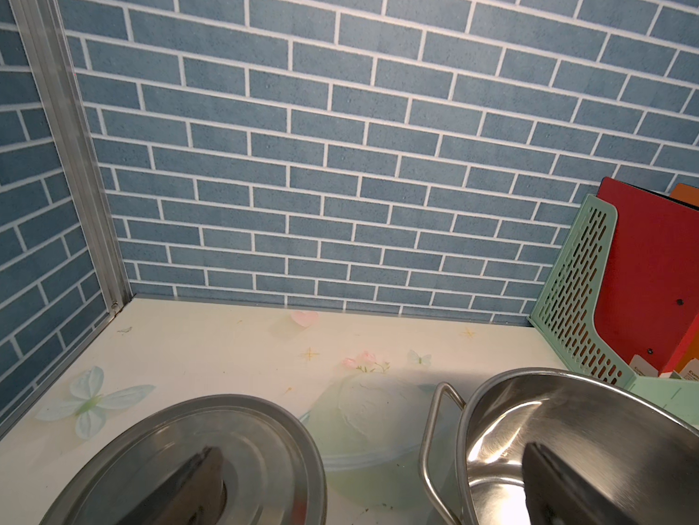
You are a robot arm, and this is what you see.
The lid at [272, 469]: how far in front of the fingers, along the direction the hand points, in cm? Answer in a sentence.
The remaining forward travel before the fingers are even with the lid at [272, 469] is 17 centimeters.

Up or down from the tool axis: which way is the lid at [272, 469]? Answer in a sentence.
In the end effector's frame, the vertical direction toward the lid at [272, 469] is down.

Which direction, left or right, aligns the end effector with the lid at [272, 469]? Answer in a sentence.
The lid at [272, 469] lies to the gripper's left.

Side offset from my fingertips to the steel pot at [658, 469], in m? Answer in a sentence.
Lining my fingers up with the steel pot at [658, 469] takes a sideways move of 0.27 meters to the right.

